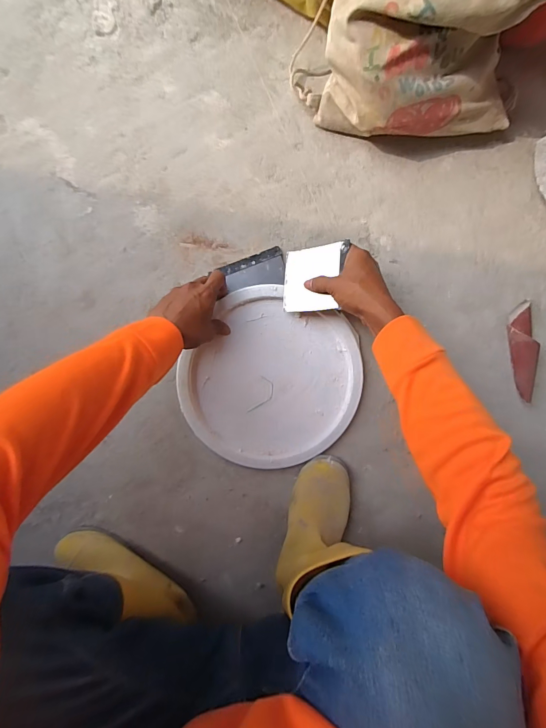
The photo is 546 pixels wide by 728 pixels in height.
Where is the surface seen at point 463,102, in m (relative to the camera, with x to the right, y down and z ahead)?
(0.275, -0.377, 0.507)

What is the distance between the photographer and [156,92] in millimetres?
529

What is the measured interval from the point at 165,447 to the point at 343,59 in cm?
61.4

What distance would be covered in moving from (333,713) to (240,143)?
0.65 metres

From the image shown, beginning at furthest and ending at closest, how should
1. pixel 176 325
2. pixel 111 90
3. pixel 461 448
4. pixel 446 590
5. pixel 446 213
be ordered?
pixel 446 213
pixel 111 90
pixel 176 325
pixel 461 448
pixel 446 590

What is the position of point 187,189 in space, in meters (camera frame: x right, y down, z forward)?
(-0.133, -0.270, 0.547)

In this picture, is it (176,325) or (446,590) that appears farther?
(176,325)

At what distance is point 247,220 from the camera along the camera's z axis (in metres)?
0.56

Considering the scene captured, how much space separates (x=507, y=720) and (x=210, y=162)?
65.8 centimetres

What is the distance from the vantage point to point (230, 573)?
24.59 inches

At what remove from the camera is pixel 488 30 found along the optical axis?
40.6cm

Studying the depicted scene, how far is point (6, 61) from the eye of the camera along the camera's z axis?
50.7 centimetres

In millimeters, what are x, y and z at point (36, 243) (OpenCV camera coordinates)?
(-357, -183, 532)

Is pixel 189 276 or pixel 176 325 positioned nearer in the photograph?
pixel 176 325

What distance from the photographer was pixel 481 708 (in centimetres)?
18.5

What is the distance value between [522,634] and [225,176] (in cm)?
62.0

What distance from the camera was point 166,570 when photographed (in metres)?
0.61

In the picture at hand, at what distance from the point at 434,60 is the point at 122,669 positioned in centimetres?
75.4

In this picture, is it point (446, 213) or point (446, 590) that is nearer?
point (446, 590)

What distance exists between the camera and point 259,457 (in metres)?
0.59

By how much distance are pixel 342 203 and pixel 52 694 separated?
2.109 feet

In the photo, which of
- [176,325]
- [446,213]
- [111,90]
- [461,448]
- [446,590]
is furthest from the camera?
[446,213]

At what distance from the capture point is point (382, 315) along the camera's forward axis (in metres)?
0.44
